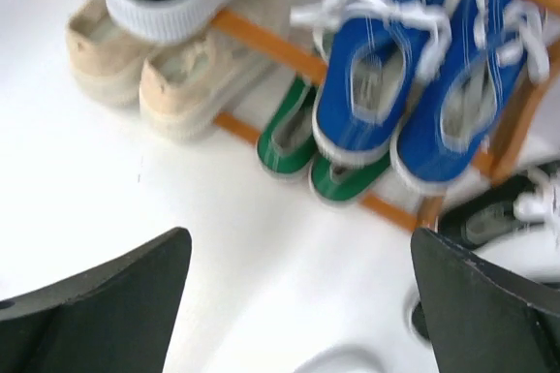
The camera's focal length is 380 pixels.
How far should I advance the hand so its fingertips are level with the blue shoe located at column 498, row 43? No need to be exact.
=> 18 cm
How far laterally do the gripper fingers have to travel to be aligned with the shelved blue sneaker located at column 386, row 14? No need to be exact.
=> 6 cm right
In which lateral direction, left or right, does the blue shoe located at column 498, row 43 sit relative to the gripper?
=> right
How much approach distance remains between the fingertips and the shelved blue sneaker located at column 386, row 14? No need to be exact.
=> 20 cm
